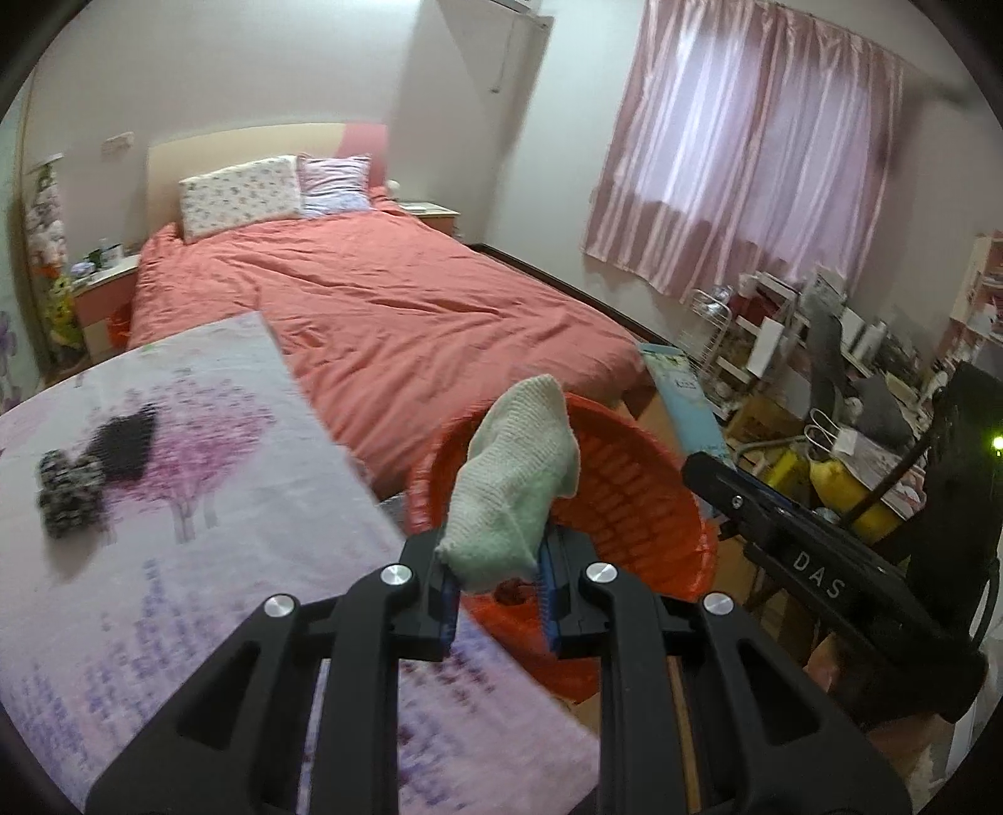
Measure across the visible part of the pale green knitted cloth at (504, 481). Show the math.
Actual span ~ 2.5 cm
Edges: (466, 463), (551, 503)
Apparent span = sqrt((551 - 466)**2 + (503 - 463)**2) = 94 px
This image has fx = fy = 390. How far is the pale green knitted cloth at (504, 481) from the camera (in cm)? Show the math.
Depth = focal length * actual span / apparent span = 390 * 2.5 / 94 = 10.4 cm
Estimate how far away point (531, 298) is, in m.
1.26
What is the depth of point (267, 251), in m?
1.26
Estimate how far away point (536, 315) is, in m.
1.17
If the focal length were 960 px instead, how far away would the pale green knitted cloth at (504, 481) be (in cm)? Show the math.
Depth = focal length * actual span / apparent span = 960 * 2.5 / 94 = 25.5 cm
